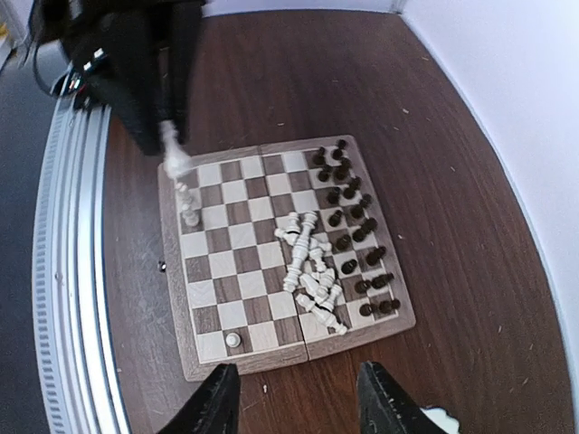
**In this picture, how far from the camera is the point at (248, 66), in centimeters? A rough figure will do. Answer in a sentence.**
The depth of the point at (248, 66) is 52 centimeters.

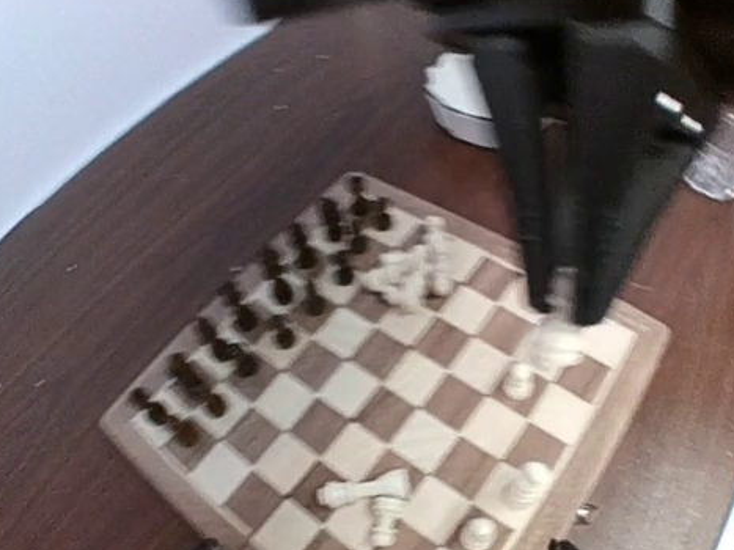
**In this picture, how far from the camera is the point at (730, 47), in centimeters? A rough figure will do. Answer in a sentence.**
The depth of the point at (730, 47) is 11 centimeters.

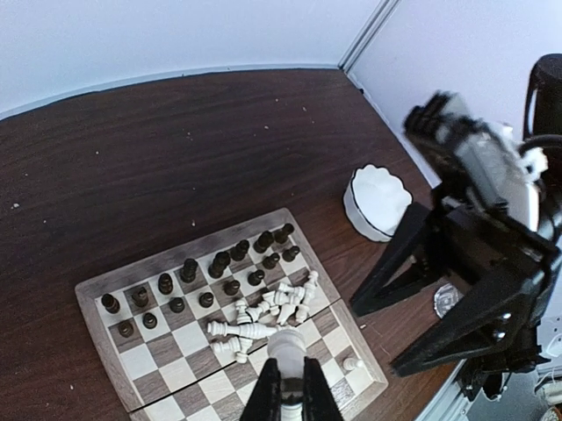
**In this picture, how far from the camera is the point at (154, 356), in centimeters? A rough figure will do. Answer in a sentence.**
The depth of the point at (154, 356) is 26 centimeters.

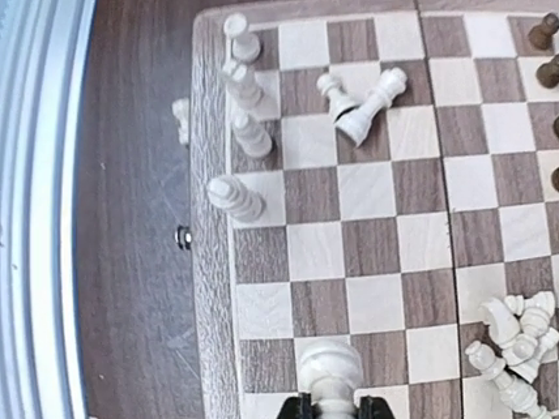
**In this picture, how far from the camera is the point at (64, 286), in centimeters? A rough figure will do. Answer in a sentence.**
The depth of the point at (64, 286) is 28 centimeters.

